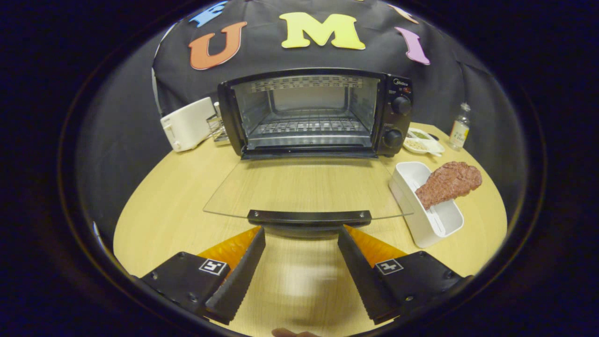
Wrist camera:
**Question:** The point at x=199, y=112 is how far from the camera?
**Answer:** 39.5 cm, roughly.

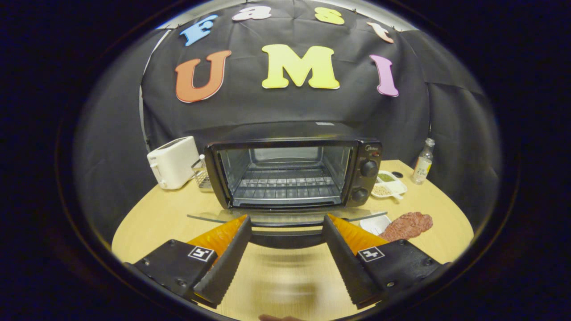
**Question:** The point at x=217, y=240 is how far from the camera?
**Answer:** 8.9 cm, roughly.

